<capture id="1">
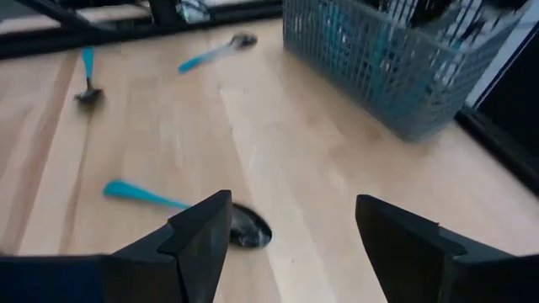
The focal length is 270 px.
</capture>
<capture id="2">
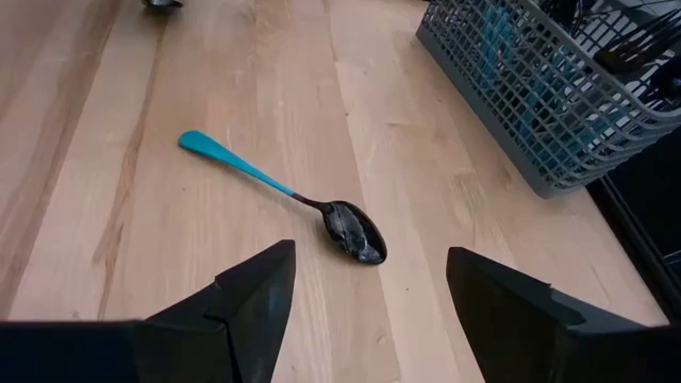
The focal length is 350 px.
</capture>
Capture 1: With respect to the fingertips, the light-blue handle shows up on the left side of the frame.
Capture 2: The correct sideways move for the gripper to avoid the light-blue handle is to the right.
